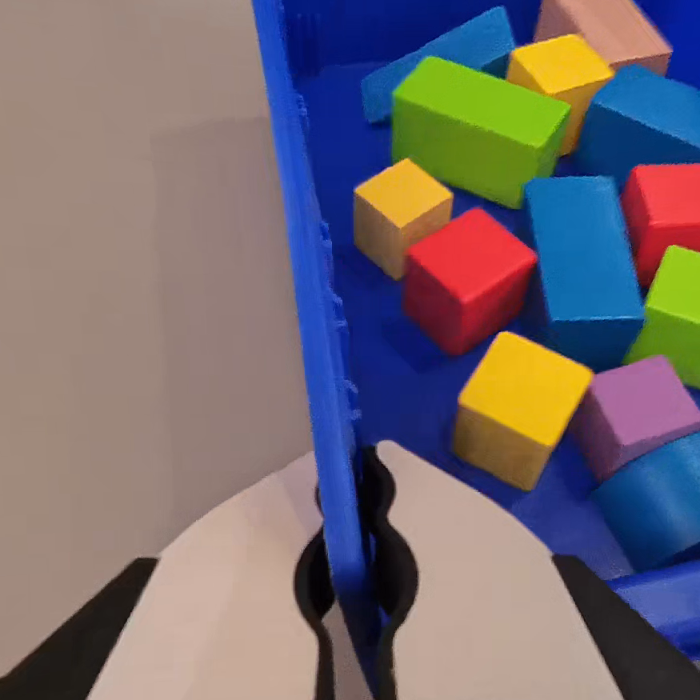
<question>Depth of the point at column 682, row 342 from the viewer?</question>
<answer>20.3 centimetres</answer>
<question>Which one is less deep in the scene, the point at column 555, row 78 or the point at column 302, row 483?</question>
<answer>the point at column 302, row 483</answer>
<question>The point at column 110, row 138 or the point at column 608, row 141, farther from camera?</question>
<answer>the point at column 110, row 138</answer>
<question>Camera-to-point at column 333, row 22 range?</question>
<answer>31.6 centimetres</answer>
